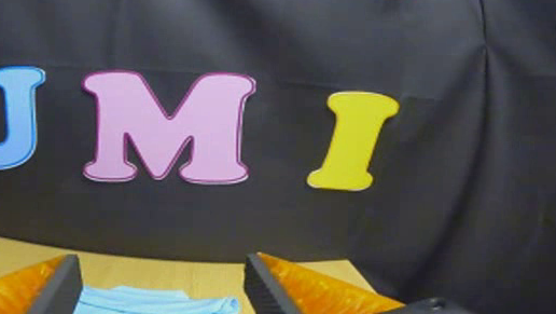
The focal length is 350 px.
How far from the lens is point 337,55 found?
2.391 ft

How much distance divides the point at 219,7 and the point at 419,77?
515 millimetres

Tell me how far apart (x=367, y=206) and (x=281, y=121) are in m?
0.344

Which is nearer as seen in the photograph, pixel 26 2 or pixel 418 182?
pixel 26 2

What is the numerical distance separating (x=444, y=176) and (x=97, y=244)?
3.087 feet

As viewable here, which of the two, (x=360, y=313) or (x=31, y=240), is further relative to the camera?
(x=31, y=240)

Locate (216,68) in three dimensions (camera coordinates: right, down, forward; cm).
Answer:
(-12.1, -20.5, 67.5)

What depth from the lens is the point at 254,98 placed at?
28.13 inches

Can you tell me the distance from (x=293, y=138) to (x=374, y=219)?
34.5 centimetres

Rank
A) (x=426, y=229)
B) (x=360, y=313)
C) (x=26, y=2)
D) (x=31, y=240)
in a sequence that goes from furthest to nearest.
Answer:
1. (x=426, y=229)
2. (x=31, y=240)
3. (x=26, y=2)
4. (x=360, y=313)

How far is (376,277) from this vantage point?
96.2cm

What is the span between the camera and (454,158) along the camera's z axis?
2.907ft

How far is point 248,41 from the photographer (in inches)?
26.73

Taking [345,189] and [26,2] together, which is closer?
[26,2]

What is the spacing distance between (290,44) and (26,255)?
0.865 m

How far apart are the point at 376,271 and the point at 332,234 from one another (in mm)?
238

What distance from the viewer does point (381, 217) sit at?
884 millimetres

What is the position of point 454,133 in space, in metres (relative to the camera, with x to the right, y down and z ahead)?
(0.494, -0.056, 0.862)

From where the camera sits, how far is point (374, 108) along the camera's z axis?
785 mm

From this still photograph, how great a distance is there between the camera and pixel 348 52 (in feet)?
2.404

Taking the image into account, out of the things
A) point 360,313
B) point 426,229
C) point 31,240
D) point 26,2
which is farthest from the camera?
point 426,229

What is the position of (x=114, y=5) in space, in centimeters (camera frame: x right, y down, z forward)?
(-31.8, -35.6, 58.5)

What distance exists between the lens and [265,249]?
33.33 inches
